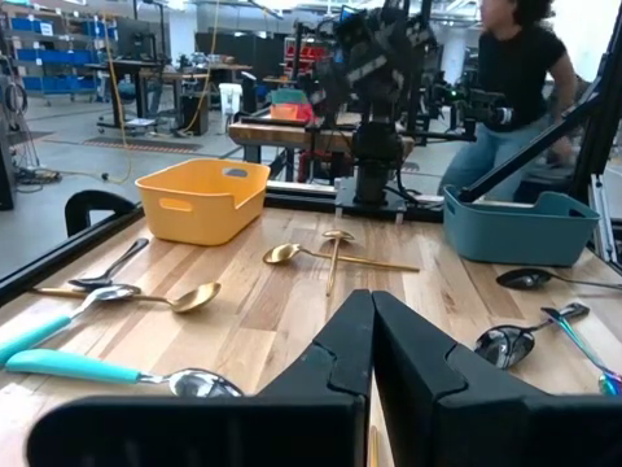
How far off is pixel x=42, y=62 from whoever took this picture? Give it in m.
5.033 m or so.

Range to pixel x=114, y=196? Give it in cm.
Depth: 65.4 cm.

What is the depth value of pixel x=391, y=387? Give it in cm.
Around 8.1 cm.

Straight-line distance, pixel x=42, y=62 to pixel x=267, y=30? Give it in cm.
Roughly 267.1 cm.

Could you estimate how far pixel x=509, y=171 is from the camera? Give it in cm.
70.3 cm or so.

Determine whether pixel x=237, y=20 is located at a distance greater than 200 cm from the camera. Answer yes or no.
Yes

